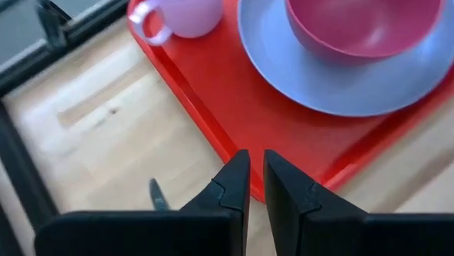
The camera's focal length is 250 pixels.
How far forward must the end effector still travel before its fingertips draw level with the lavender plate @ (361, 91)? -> roughly 18.8 centimeters
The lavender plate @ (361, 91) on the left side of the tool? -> no
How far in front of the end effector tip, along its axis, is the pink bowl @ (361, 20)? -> roughly 22.1 centimeters
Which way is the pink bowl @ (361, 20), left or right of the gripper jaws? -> right
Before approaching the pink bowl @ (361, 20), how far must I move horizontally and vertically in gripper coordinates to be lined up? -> 13.8 centimeters right, 6.6 centimeters up
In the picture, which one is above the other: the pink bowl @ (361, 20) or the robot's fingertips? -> the pink bowl @ (361, 20)
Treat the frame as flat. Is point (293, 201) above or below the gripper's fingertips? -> below
